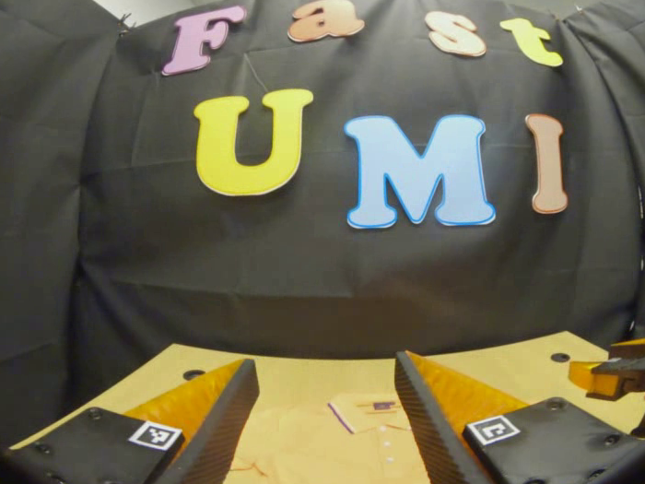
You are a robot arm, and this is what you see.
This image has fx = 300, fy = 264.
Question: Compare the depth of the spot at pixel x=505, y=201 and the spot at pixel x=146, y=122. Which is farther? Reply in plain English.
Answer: The spot at pixel x=146, y=122 is deeper.

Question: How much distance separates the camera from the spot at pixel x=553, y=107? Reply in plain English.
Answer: It's 65.4 cm away.

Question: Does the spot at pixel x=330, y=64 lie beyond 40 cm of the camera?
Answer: Yep

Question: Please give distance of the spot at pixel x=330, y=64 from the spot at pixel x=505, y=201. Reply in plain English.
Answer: Just about 70.5 cm.

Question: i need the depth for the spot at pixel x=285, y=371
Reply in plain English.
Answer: Roughly 64.3 cm.

